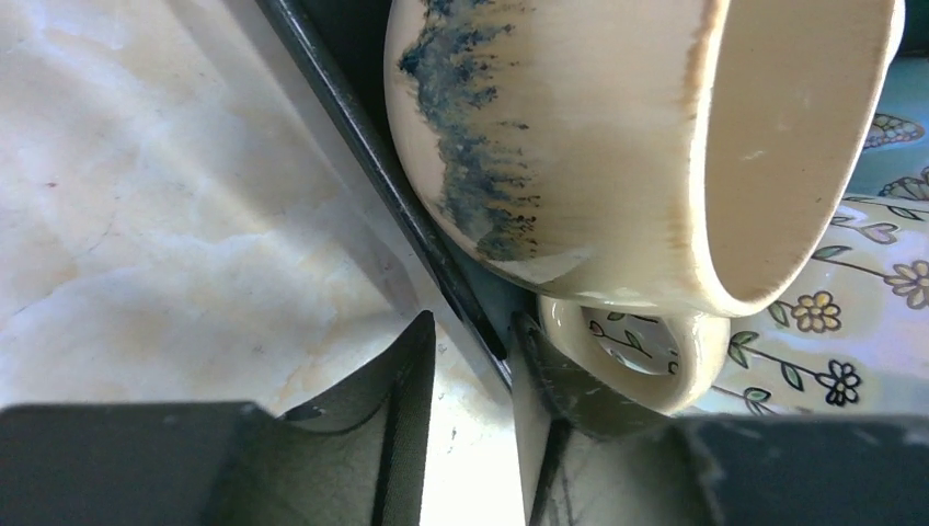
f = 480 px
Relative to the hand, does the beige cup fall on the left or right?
right
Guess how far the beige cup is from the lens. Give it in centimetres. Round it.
roughly 6 centimeters
